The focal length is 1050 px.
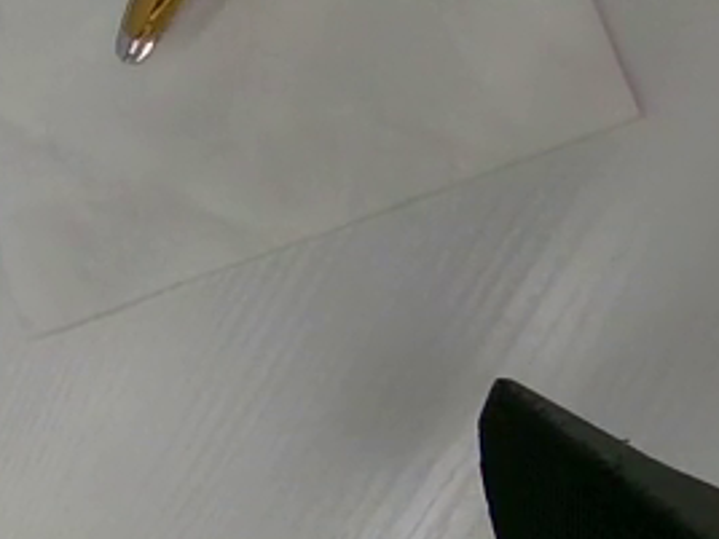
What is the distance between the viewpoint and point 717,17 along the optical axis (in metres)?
0.298

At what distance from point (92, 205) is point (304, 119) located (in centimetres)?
7.6

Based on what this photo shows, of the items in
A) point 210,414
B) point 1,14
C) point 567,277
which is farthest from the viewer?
point 1,14

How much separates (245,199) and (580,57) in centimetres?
10.5

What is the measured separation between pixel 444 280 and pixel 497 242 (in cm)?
1.8

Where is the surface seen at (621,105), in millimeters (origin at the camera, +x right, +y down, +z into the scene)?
(70, -45, 302)

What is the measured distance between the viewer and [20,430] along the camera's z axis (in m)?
0.340

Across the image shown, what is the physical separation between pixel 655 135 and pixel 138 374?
16.8cm

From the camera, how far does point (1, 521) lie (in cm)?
34.0

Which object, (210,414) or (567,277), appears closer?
(567,277)

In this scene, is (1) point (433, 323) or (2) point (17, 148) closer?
(1) point (433, 323)

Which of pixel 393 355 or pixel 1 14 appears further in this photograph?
pixel 1 14

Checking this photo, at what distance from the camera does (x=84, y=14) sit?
0.343m

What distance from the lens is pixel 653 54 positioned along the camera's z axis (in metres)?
0.302

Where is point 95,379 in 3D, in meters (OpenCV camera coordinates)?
(-0.086, 0.036, 0.335)

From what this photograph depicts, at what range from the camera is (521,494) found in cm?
13.5

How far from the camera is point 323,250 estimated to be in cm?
32.0

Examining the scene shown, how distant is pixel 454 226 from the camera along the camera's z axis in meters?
0.311

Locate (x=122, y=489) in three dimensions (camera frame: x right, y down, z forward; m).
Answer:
(-0.076, 0.071, 0.330)

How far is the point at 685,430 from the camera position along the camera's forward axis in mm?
295

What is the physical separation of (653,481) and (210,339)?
0.229 m

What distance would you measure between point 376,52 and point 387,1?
0.051 feet

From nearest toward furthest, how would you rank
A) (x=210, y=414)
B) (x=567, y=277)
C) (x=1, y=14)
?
(x=567, y=277) → (x=210, y=414) → (x=1, y=14)
